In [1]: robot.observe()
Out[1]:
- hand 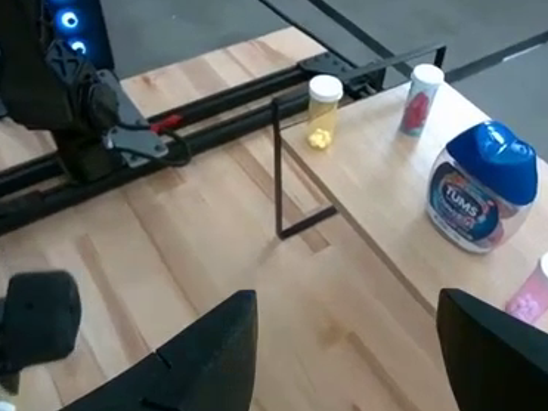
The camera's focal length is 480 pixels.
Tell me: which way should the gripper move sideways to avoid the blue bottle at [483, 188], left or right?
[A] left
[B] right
A

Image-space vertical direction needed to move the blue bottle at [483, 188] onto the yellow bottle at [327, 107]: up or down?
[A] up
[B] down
A

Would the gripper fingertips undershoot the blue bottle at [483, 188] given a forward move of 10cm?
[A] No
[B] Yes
B

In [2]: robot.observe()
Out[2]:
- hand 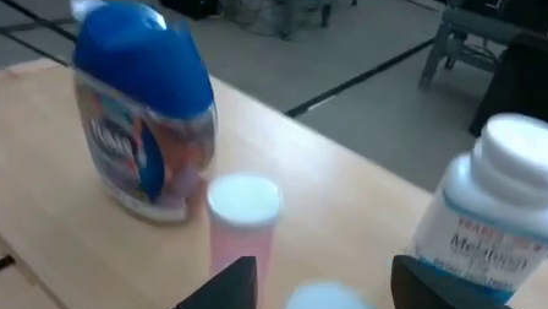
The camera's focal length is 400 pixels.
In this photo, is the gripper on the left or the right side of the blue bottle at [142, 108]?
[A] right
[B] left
A

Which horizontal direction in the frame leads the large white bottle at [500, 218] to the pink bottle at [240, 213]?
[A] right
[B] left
B

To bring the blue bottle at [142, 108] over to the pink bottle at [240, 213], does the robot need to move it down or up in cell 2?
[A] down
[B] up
A

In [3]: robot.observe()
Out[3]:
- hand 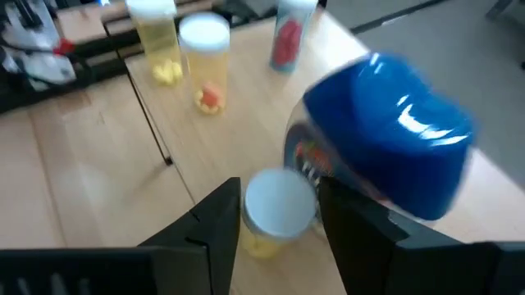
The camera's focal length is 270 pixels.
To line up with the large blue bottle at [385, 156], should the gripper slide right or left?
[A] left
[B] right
B

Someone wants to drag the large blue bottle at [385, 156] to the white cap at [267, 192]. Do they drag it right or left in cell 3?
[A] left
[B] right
A

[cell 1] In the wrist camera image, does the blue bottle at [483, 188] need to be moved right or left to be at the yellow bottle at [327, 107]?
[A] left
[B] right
A

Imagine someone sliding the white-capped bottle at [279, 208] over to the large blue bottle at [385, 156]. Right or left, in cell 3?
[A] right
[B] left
A

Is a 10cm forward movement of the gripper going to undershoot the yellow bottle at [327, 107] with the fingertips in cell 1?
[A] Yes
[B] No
A

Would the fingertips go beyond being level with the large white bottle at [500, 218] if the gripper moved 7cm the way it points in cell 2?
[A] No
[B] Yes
B

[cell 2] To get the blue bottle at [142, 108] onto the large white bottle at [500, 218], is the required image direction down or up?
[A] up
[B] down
B

